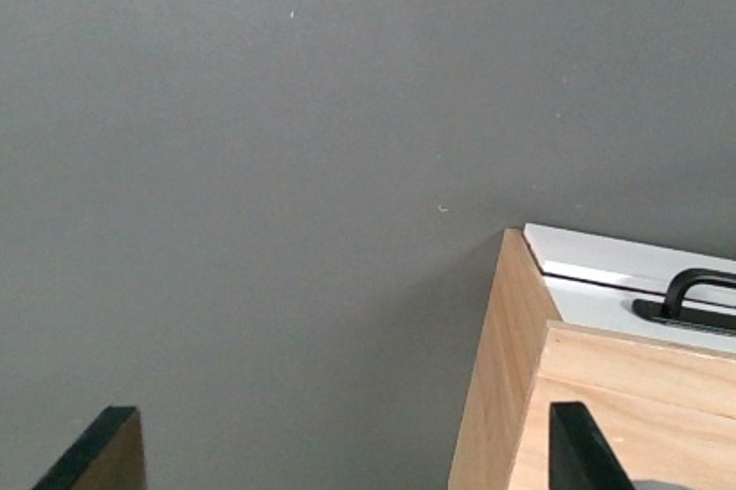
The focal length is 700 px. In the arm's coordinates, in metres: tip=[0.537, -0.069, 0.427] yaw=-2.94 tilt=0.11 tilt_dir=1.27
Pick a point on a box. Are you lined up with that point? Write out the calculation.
Box: at (711, 467)
Spot straight below the gripper: (407, 165)
Offset right in the picture ≈ 0.185 m
Offset up in the picture ≈ -0.151 m
Picture right, in the arm's axes = (cos(yaw), sin(yaw)) = (cos(-2.94), sin(-2.94)) = (-0.980, -0.200)
Picture up, in the arm's axes = (-sin(yaw), cos(yaw)) = (0.200, -0.980)
Move = offset right * picture right + offset up * picture up = 0.185 * (-0.980, -0.200) + (-0.151) * (0.200, -0.980) = (-0.211, 0.111) m
Target = tip + move = (0.537, -0.069) + (-0.211, 0.111) = (0.326, 0.042) m
Length of the move = sqrt((-0.211)^2 + 0.111^2) = 0.238 m
Lined up (within 0.02 m)? 0.238 >= 0.02, so no
